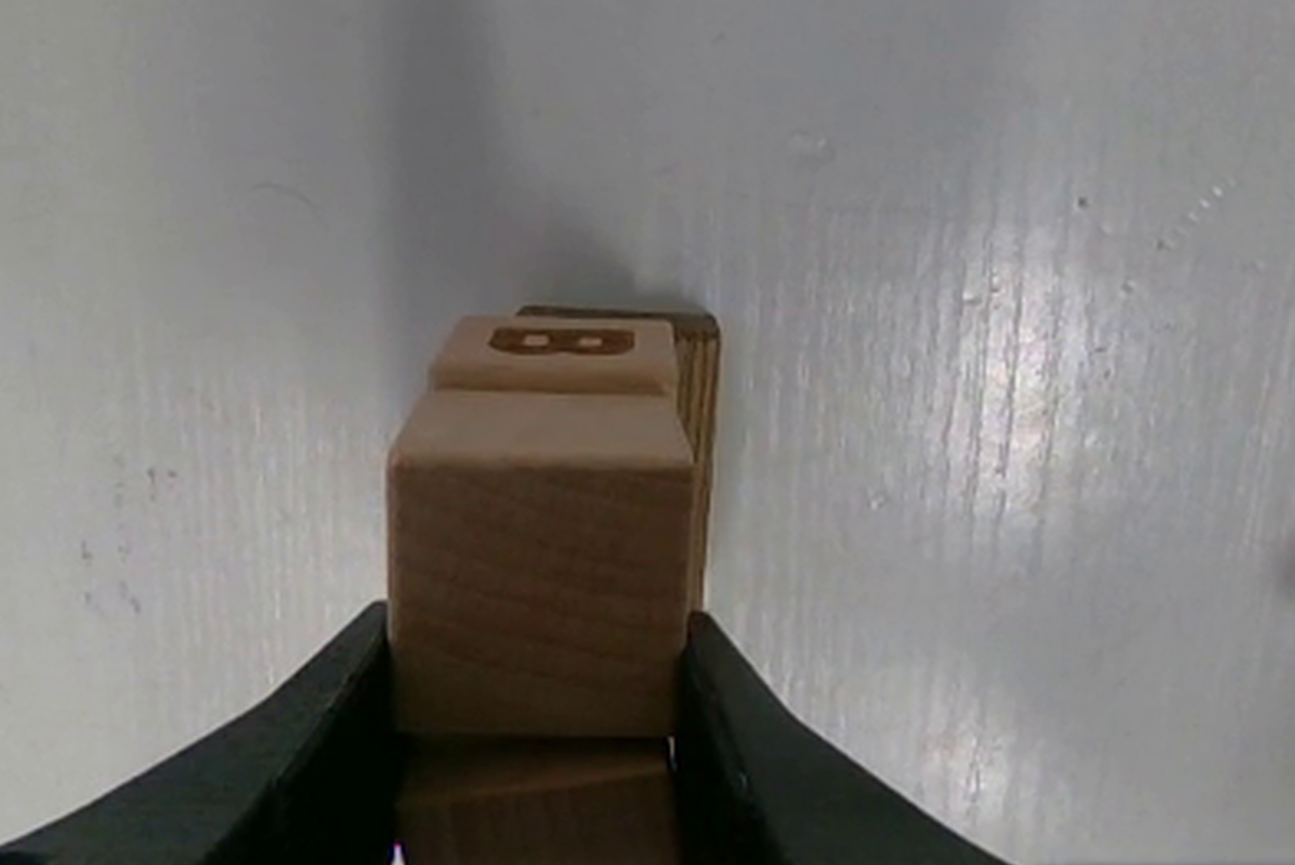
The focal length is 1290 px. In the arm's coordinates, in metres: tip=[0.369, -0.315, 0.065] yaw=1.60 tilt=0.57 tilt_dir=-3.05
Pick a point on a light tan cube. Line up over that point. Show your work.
Light tan cube: pixel (537, 504)
Where the gripper would land: (542, 634)
Gap right in the picture ~ 0.002 m
Gap up in the picture ~ 0.022 m
Picture right, in the arm's axes = (cos(yaw), sin(yaw)) = (cos(1.60), sin(1.60)) = (-0.029, 1.000)
Picture up, in the arm's axes = (-sin(yaw), cos(yaw)) = (-1.000, -0.029)
Move = gap right * picture right + gap up * picture up = 0.002 * (-0.029, 1.000) + 0.022 * (-1.000, -0.029) = (-0.022, 0.001) m
Goal = tip + move = (0.369, -0.315) + (-0.022, 0.001) = (0.347, -0.314) m
Distance to move = sqrt((-0.022)**2 + 0.001**2) = 0.022 m
Lined up to begin with (within 0.02 m)? 0.022 >= 0.02, so no
